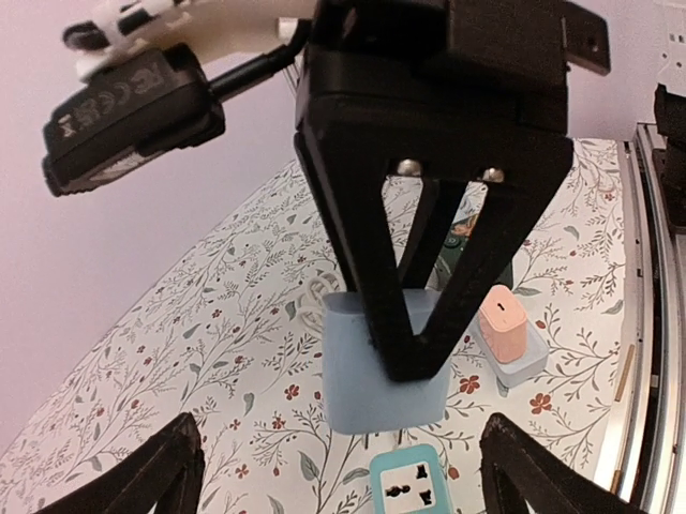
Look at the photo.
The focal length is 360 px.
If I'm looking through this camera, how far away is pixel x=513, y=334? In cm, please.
approximately 23 cm
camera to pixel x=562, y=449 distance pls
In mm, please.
approximately 203 mm
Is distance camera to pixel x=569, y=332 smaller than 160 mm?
no
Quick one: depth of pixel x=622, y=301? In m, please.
approximately 0.27 m
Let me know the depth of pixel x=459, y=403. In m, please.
approximately 0.27 m
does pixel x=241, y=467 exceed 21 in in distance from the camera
no
